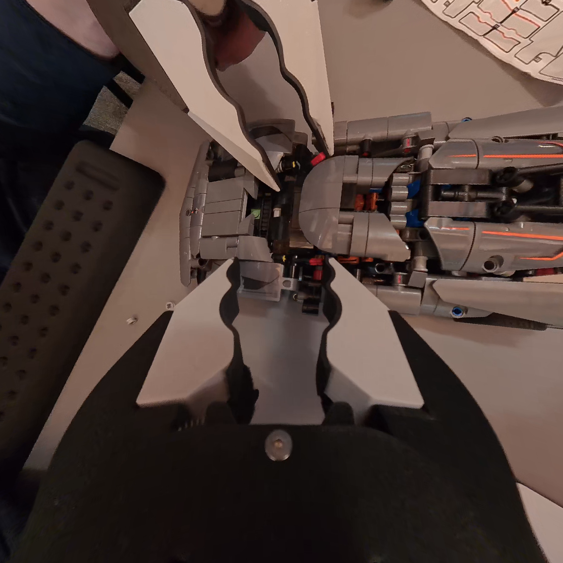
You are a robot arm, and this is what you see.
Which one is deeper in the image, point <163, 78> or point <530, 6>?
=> Point <530, 6>.
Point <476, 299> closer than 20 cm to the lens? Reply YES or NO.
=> YES.
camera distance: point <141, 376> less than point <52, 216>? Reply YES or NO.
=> YES.
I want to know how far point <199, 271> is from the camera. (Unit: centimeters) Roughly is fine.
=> Approx. 18 cm.
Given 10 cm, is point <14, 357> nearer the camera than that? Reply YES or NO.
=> NO.
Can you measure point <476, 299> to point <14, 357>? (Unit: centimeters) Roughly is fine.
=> Approx. 37 cm.
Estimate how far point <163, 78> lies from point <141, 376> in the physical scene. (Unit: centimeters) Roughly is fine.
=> Approx. 14 cm.
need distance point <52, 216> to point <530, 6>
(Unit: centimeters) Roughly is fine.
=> Approx. 44 cm.
